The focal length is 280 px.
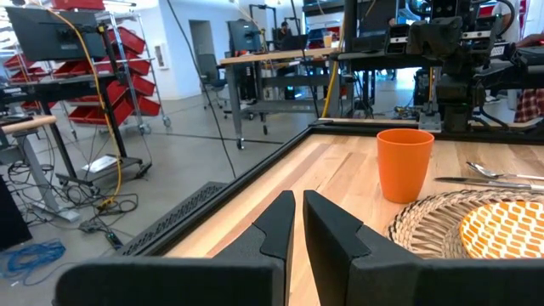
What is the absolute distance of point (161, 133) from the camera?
4.25 metres

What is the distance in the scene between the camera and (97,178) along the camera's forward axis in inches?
103.27

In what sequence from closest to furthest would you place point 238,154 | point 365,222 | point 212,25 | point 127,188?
point 365,222 < point 127,188 < point 238,154 < point 212,25

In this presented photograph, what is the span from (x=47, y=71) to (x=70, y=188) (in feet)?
5.26

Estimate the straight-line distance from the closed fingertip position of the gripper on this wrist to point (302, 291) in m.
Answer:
0.22

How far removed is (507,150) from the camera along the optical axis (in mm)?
556

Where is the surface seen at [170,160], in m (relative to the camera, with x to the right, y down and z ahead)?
(-1.186, 0.054, 3.147)

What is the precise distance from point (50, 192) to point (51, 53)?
1086mm

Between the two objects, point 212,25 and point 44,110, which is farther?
point 212,25

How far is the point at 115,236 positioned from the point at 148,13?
4823 millimetres

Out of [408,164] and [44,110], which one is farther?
[44,110]

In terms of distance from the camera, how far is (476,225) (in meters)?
0.32

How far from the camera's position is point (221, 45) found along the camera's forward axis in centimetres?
561.8

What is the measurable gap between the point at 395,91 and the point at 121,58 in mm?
4019

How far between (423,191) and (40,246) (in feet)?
7.74

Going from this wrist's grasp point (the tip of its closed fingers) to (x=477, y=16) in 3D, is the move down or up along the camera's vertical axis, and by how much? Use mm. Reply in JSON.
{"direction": "up", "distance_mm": 258}

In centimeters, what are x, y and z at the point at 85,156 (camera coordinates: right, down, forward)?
(-207.1, 1.4, 299.6)

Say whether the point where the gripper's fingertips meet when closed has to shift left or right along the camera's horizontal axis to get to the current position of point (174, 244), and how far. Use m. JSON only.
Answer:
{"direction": "left", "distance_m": 0.151}

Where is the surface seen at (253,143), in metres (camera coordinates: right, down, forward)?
(-0.250, -0.152, 3.408)

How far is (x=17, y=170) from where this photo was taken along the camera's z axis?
7.070 feet

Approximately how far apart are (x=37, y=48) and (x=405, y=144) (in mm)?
2622

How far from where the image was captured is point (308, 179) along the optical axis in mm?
532

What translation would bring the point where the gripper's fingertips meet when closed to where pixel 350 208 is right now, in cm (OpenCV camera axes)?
(10.9, 6.3, 31.7)

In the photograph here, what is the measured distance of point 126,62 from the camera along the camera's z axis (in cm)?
380.2

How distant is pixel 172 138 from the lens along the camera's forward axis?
3950 millimetres

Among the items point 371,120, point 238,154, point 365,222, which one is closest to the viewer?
point 365,222
